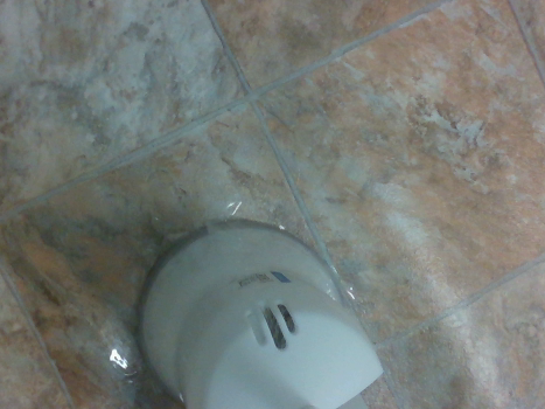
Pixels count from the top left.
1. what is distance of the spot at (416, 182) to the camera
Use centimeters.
Measured from the camera, the spot at (416, 182) is 50.8 centimeters away.
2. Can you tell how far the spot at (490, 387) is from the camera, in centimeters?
In camera coordinates, the spot at (490, 387) has a depth of 53.0 centimeters.
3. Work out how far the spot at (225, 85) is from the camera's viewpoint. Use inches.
In this image, the depth of the spot at (225, 85) is roughly 18.9 inches.
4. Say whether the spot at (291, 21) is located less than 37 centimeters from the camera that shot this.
No
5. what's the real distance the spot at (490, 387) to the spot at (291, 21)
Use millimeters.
The distance from the spot at (490, 387) to the spot at (291, 21) is 299 millimeters.
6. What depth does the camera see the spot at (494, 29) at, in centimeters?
The range from the camera to the spot at (494, 29) is 51.2 centimeters.
